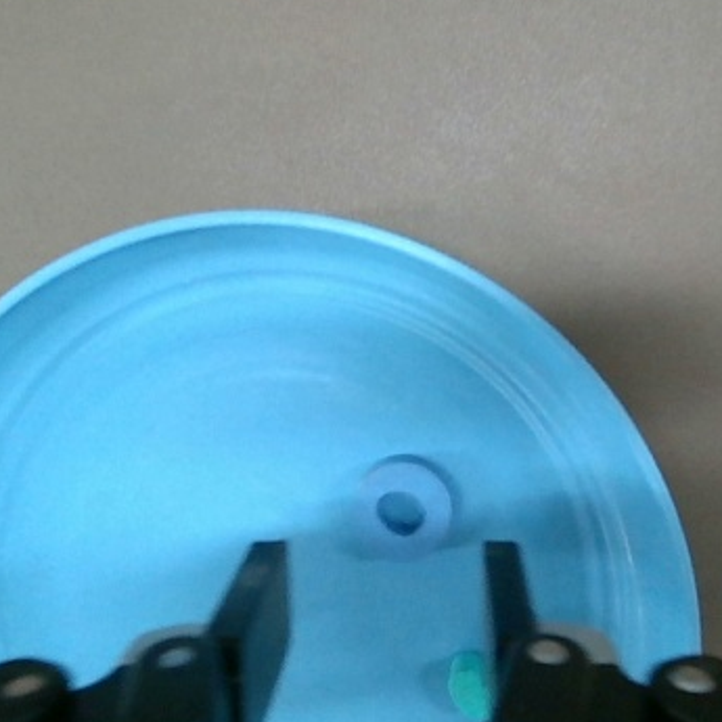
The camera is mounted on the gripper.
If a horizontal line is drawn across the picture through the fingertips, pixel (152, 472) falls above it.
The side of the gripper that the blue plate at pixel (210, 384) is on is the left.
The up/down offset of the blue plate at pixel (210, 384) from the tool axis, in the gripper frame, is 1.3 in up.
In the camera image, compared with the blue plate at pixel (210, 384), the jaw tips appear lower.
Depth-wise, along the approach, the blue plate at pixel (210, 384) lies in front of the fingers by 1.6 in.
